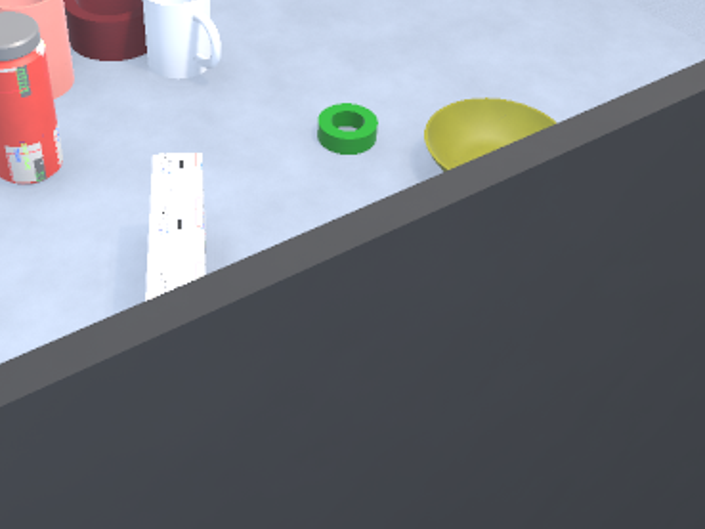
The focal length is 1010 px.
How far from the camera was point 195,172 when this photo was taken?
0.780 metres

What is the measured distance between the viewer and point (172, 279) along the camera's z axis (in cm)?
69.7

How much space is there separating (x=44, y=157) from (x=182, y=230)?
8.54 inches

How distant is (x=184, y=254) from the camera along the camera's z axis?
2.345 ft

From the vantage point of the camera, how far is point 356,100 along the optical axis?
3.325ft

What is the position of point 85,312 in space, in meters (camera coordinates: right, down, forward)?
(-0.211, 0.038, 0.788)

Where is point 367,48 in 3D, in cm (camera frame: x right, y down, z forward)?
(1.7, -23.4, 108.3)

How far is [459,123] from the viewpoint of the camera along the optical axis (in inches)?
38.00

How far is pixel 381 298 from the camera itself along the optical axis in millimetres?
493

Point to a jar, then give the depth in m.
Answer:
(16, 96), 0.818 m

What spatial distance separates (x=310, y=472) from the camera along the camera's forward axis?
0.558 meters

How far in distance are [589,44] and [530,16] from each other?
0.080 meters

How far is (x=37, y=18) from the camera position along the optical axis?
3.010ft

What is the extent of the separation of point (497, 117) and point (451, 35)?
0.181 metres
